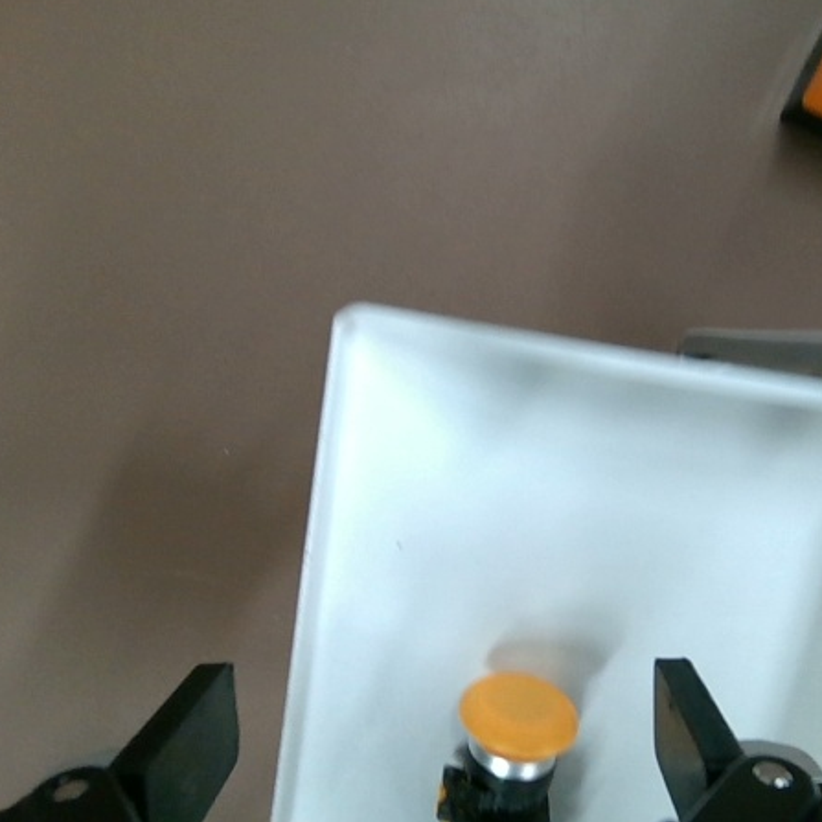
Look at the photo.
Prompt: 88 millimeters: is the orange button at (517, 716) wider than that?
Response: no

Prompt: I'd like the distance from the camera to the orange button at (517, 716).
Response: 22.4 centimeters

